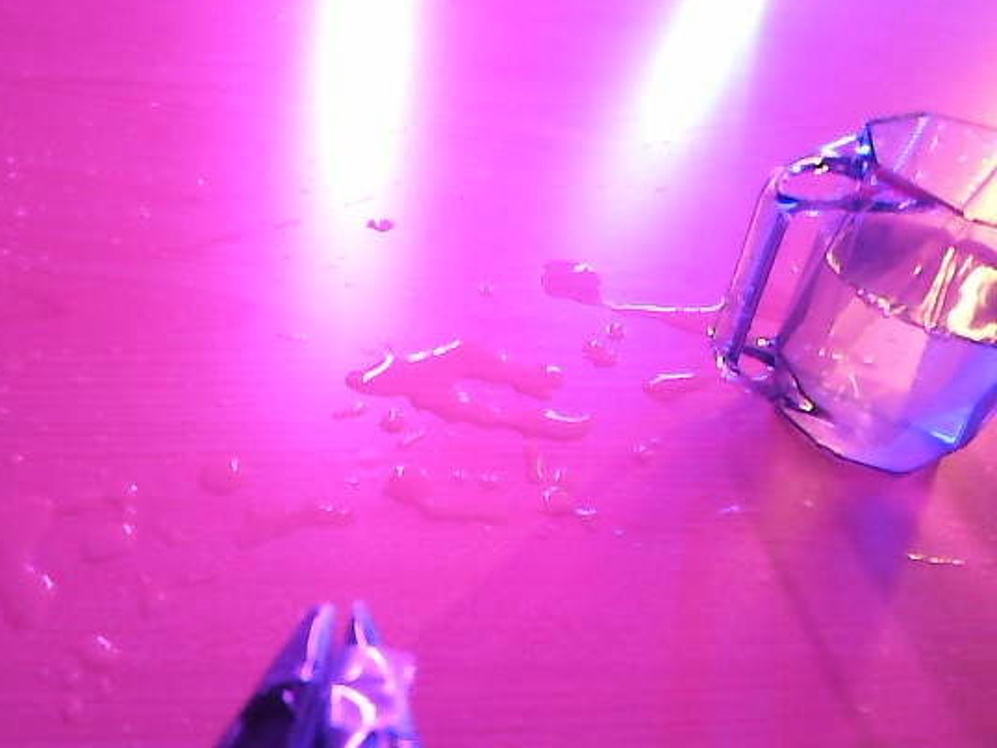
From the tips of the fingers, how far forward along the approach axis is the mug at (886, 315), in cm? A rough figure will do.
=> Looks like 16 centimeters.
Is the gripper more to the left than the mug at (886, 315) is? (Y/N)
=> Y
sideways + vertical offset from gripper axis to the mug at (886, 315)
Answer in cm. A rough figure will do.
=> The gripper should go 15 centimeters right and 5 centimeters down.
